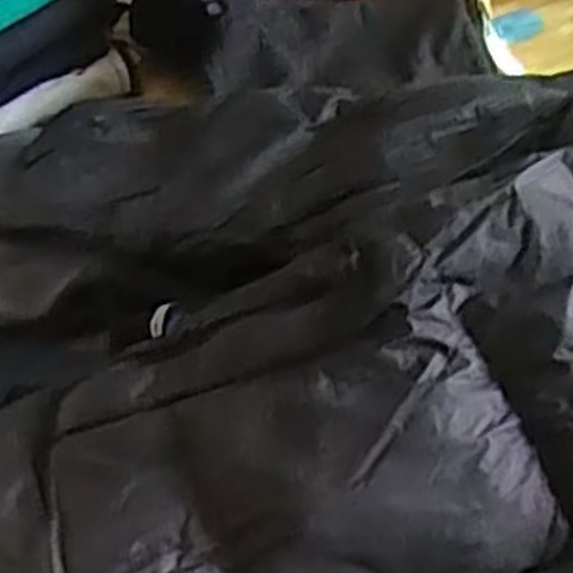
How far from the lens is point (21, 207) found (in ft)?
2.59

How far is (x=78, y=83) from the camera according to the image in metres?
0.94

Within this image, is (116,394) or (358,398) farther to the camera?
(116,394)

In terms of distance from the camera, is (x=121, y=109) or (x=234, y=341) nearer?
(x=234, y=341)

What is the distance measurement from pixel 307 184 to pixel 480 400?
0.22 metres

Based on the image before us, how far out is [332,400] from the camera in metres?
0.50

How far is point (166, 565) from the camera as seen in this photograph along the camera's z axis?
0.49 m

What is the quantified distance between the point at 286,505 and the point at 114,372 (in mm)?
136

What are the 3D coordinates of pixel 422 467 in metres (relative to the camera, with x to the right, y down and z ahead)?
(0.064, 0.084, 0.483)

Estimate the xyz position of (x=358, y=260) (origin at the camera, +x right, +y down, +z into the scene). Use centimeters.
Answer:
(3.7, -1.3, 52.5)

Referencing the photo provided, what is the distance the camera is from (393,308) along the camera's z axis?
1.655 ft

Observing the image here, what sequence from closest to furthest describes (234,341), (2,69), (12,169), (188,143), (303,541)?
(303,541) < (234,341) < (188,143) < (12,169) < (2,69)

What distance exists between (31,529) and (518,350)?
0.847 feet

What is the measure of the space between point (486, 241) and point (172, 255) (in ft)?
0.82

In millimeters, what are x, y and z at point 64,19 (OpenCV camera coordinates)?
(-206, -247, 922)

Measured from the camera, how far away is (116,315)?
73.2cm

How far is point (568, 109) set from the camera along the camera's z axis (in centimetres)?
62.6

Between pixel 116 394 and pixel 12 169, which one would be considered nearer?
pixel 116 394

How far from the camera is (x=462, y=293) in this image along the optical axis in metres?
0.52

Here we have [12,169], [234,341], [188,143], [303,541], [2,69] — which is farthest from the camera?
[2,69]

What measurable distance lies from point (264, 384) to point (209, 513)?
6.8 cm

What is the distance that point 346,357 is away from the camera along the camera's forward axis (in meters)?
0.51

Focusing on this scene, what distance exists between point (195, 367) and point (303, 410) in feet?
0.24
